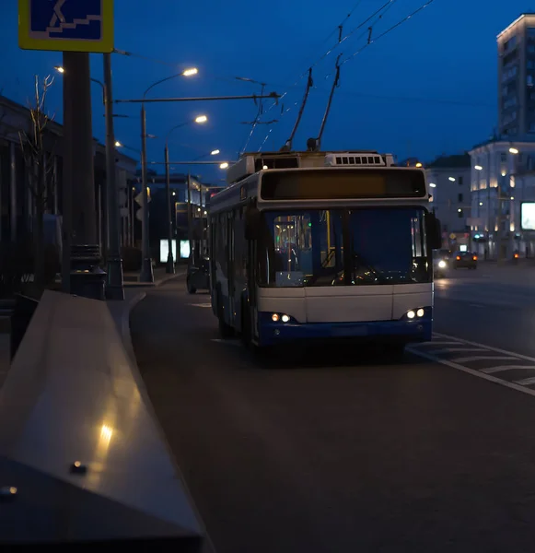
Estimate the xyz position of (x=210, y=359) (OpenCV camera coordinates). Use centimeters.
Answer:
(-86, 125, 1595)

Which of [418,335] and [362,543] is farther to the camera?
[418,335]

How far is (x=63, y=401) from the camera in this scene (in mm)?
4750

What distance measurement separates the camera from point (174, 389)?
1252cm

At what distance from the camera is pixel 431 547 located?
5.60 metres

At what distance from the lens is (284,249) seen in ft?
47.3

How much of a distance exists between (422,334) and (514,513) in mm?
8350

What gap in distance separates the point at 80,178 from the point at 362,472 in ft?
28.1

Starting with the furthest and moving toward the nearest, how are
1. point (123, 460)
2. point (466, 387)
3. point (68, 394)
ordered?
point (466, 387) > point (68, 394) > point (123, 460)

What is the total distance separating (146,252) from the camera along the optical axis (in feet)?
164

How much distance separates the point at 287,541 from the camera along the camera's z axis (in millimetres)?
5758

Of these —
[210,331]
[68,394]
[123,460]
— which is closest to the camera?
[123,460]

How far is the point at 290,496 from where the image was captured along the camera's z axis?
684cm

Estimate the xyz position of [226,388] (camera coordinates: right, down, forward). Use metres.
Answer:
(-0.49, 1.32, 12.54)

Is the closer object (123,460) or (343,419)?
(123,460)

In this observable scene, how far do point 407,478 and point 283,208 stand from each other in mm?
7639

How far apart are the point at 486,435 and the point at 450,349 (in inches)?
306

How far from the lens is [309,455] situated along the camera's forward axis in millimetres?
8211

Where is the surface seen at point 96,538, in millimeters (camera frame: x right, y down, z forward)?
(-535, 819, 3312)

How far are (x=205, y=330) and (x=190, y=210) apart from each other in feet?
107

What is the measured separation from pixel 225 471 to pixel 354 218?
742cm

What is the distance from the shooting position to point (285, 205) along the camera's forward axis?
14531 millimetres

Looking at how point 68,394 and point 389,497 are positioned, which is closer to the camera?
point 68,394
